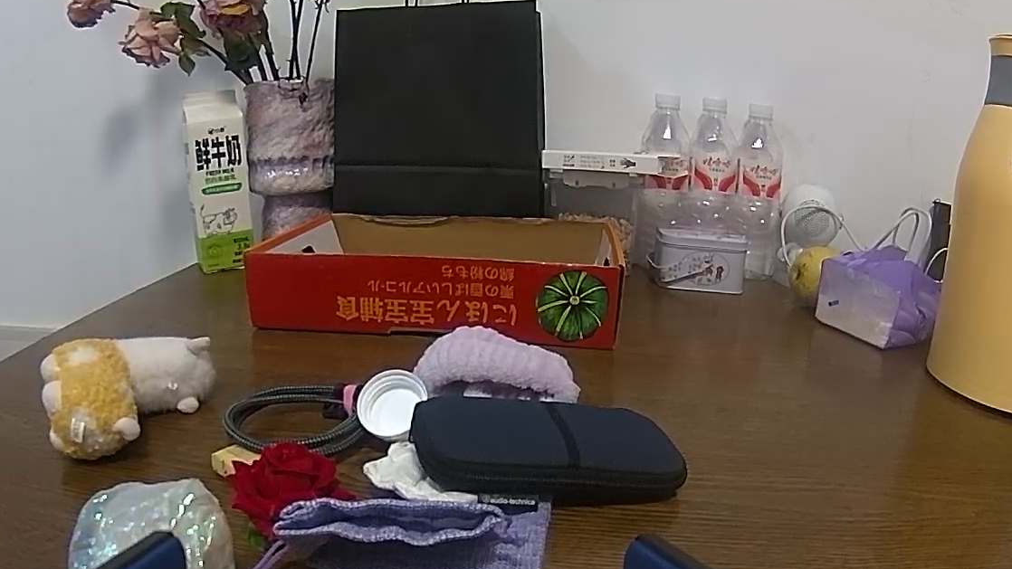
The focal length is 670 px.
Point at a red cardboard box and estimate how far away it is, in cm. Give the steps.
Position in the image: (543, 280)
Opposite edges: (245, 267), (621, 286)
Apparent size = √((621 - 245)² + (286 - 267)²) = 376 px
Actual size ≈ 32.5 cm
Distance from the camera = focal length × actual size / apparent size = 670 × 32.5 / 376 = 57.9 cm
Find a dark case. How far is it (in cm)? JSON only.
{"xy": [558, 452], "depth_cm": 31.9}
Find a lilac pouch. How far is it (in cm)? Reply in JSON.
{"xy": [875, 297], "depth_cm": 53.5}
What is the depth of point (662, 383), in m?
0.477
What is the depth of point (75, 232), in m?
1.078
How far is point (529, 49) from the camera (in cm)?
68.5
